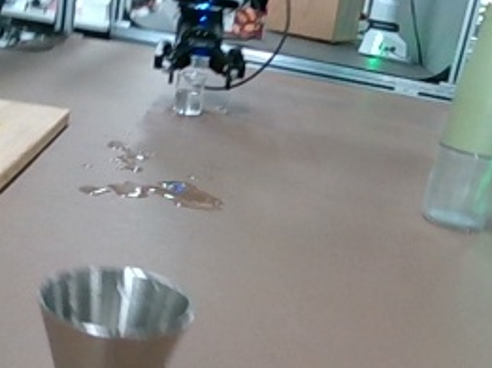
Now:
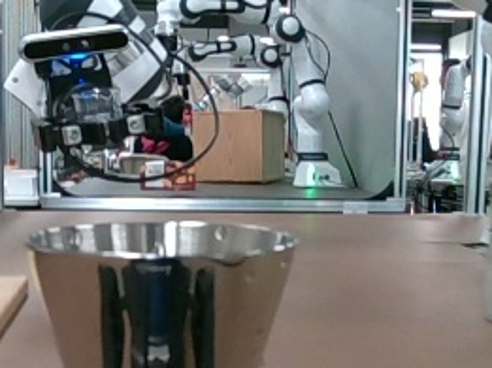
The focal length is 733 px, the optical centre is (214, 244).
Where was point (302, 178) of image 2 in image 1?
[369, 46]
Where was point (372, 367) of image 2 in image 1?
[299, 230]
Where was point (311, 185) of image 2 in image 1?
[376, 55]
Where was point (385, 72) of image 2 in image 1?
out of view
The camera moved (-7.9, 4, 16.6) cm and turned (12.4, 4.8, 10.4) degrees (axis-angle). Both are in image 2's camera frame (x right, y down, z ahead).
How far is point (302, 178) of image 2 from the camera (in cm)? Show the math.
Same point in image 1: (369, 46)
Lens distortion: small
With the camera's turn undone = (369, 46) rotated by (-12.4, -4.8, -10.4) degrees = (279, 192)
Disparity in x = 279 − 302 = -23 px
Pixels from centre = 279 − 214 = 65 px
Depth = (focal length × move right − pixels from centre × move ahead) / disparity = (733 × (-7.9) − 65 × 16.6) / (-23) = (-5790.7 − 1079) / (-23) = -6869.7 / (-23) = 298.7 cm
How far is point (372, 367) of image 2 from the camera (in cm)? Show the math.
Same point in image 1: (299, 230)
Lens distortion: small
With the camera's turn undone = (299, 230) rotated by (-12.4, -4.8, -10.4) degrees = (249, 379)
Disparity in x = 249 − 372 = -123 px
Pixels from centre = 249 − 214 = 35 px
Depth = (focal length × move right − pixels from centre × move ahead) / disparity = (733 × (-7.9) − 35 × 16.6) / (-123) = (-5790.7 − 581) / (-123) = -6371.7 / (-123) = 51.8 cm
